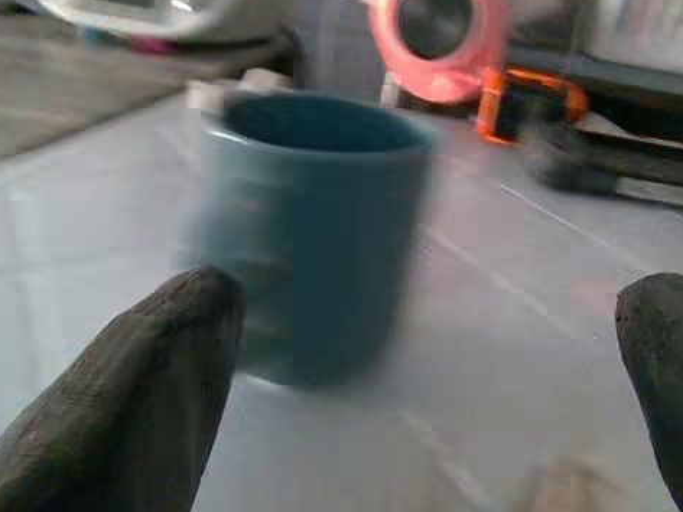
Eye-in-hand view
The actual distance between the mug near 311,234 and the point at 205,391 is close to 9.1 centimetres.
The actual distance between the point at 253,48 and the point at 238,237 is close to 70.9 centimetres.
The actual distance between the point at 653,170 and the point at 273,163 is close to 38.7 centimetres.
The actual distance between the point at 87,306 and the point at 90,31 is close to 63.8 centimetres.
